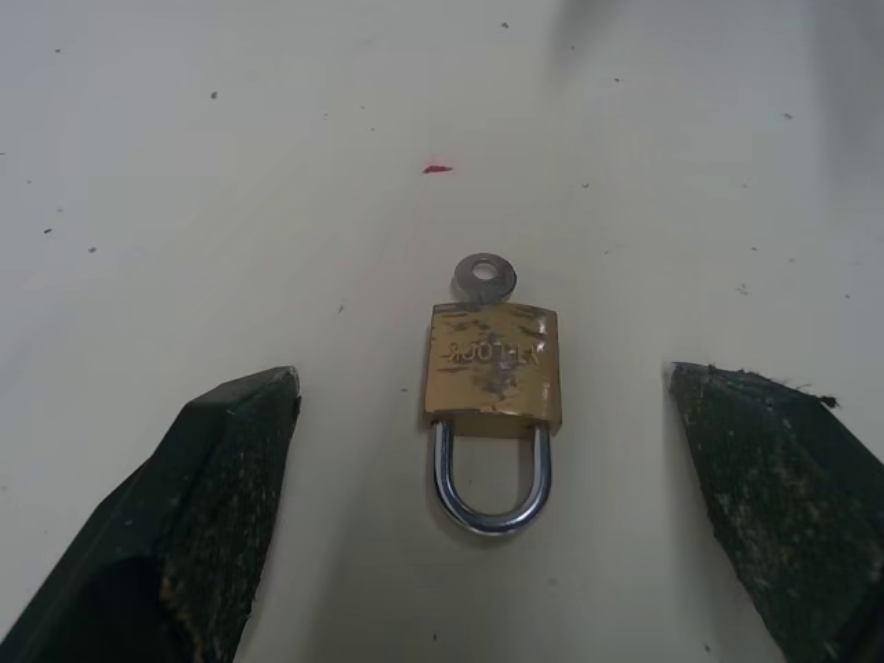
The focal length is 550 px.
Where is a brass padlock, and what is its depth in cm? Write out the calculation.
Pixel: (492, 365)
Endpoints: (424, 395), (560, 395)
Size in the image = 560 - 424 = 136 px
True size ≈ 2.3 cm
Depth = focal length * true size / size in the image = 550 * 2.3 / 136 = 9.3 cm
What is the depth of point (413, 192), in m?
0.134
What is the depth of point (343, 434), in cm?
10.3
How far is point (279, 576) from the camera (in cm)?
8.9
